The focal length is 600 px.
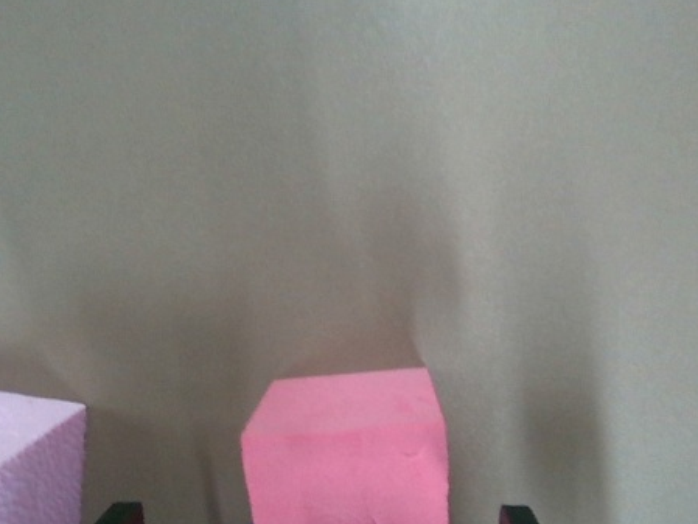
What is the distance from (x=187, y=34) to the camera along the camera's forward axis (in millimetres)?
218

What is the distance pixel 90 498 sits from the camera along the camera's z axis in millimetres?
235

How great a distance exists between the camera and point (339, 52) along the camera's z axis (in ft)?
0.709

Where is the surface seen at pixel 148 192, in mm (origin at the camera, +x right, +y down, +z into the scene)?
(-73, -25, 223)

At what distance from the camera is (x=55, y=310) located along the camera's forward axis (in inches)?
8.98

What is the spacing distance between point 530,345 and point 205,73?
154 mm

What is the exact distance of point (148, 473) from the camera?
0.233 metres

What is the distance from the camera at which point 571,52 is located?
214mm

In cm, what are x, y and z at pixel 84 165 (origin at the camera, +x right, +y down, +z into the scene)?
(-9.6, -3.5, 22.3)

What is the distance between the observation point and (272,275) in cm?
22.4

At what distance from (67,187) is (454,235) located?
0.467 ft

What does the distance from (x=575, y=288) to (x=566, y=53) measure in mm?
83

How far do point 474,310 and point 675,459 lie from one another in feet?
0.326

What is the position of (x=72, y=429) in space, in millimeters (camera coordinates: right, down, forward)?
(-103, 63, 221)

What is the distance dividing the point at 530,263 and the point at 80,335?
0.563ft

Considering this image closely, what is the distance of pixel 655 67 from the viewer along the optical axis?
0.213 metres

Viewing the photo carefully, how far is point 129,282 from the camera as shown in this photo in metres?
0.226

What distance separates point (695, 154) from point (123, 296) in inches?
8.45
